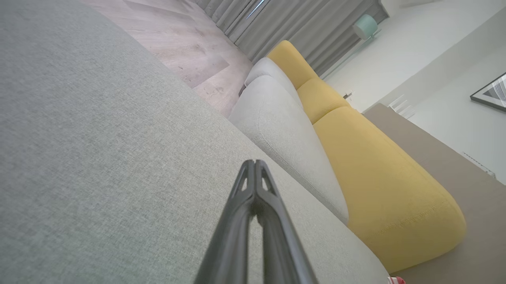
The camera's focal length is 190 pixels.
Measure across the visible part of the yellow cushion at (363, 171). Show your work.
Real size ≈ 110.6 cm
Opposite edges: (318, 120), (439, 255)
Size in pixels = √((439 − 318)² + (255 − 120)²) = 181 px
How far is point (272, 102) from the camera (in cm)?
89.7
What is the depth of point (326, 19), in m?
2.945
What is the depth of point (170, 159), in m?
0.200
